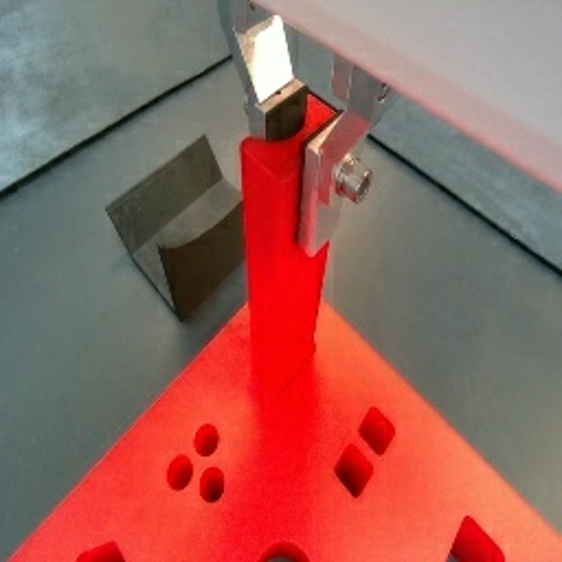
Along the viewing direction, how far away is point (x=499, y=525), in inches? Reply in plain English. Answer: It's roughly 7.6 inches from the lens.
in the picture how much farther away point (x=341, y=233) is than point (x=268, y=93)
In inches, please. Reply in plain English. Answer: The gap is 9.1 inches.
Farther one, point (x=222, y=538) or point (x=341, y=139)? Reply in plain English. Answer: I'd go with point (x=222, y=538).
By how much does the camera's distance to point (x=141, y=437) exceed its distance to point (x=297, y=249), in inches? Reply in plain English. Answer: Something like 2.5 inches.
